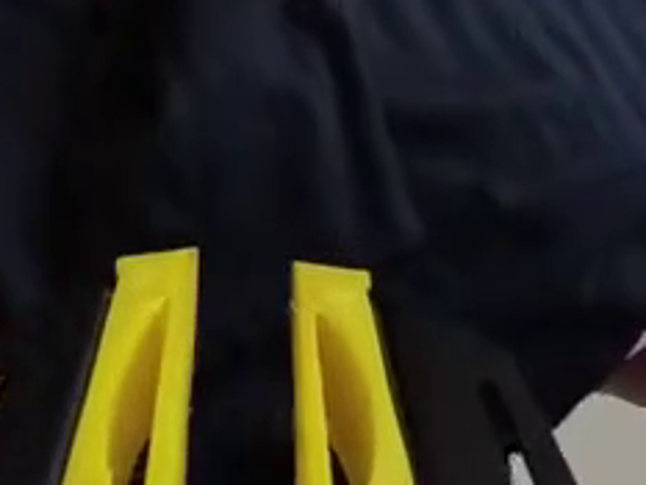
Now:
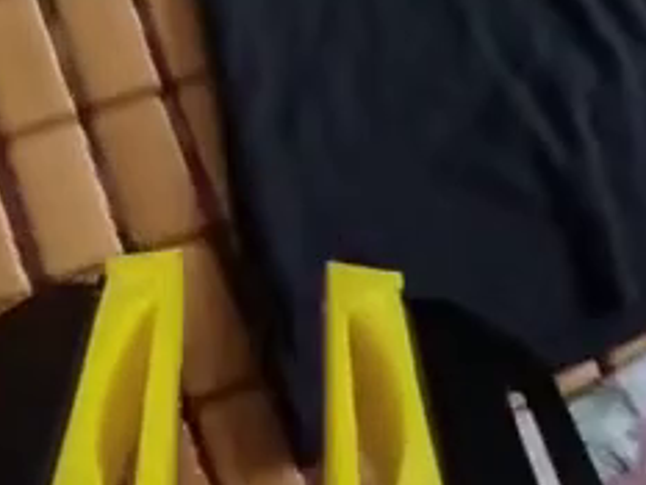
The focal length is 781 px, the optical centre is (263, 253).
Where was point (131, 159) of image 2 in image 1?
out of view
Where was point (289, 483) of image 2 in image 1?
out of view
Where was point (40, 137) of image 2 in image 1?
out of view
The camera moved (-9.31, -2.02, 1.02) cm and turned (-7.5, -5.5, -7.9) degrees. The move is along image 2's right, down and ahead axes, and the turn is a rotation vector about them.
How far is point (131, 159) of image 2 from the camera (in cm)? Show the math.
Match in image 1: out of view, so can't triangulate
Estimated depth ≈ 19.5 cm
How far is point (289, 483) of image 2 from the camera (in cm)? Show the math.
Match in image 1: out of view, so can't triangulate
Estimated depth ≈ 19.7 cm
